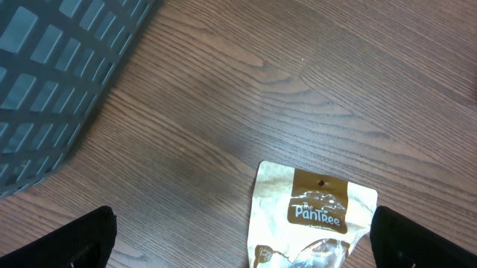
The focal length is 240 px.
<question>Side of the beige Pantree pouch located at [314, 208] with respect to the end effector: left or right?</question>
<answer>right</answer>
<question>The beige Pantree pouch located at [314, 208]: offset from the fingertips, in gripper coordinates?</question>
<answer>8.8 centimeters right, 13.0 centimeters down, 14.4 centimeters forward</answer>
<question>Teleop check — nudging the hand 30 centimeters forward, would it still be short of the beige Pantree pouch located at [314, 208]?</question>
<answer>No</answer>
